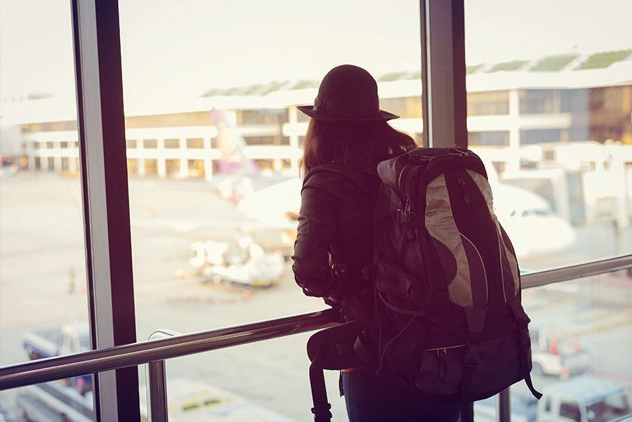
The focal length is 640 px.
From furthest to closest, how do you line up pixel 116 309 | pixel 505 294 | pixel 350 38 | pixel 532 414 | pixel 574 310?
pixel 574 310, pixel 532 414, pixel 350 38, pixel 116 309, pixel 505 294

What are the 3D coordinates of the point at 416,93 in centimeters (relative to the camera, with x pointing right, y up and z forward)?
(40, 48, 259)

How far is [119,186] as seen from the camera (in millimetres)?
1721

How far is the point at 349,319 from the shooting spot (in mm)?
1510

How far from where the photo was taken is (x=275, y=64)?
344 cm

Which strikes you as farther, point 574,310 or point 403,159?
point 574,310

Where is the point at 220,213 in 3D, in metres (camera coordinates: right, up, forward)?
(-0.92, -0.02, 6.15)

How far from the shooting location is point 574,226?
8.27 m

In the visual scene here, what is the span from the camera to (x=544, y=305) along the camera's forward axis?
34.7 ft

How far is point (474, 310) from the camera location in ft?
4.14

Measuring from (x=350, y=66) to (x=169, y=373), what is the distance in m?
0.88

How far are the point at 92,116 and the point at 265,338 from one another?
2.52 ft

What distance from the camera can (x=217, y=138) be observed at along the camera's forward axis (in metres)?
3.42

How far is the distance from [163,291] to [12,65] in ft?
10.8

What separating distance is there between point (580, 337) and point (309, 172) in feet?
26.0

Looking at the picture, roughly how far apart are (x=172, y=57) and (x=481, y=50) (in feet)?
4.51

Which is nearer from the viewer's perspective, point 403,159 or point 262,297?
point 403,159

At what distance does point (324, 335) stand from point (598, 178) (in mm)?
6791

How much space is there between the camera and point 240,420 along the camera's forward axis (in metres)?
5.40

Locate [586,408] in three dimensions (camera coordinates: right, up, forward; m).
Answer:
(2.42, -1.77, 5.73)

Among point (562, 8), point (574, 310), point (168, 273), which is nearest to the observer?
point (562, 8)

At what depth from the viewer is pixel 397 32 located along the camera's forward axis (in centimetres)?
271

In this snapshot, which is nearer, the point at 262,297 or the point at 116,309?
the point at 116,309
